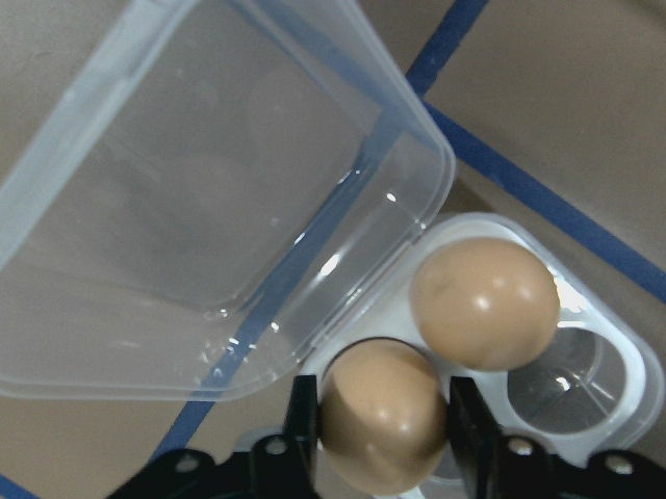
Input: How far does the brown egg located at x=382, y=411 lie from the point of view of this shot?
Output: 5.5 inches
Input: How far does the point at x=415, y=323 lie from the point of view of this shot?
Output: 6.4 inches
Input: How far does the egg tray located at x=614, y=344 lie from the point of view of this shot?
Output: 6.5 inches
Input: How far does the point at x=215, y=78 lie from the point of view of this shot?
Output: 7.1 inches
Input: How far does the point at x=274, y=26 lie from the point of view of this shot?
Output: 6.9 inches
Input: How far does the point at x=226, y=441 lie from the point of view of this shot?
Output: 8.2 inches
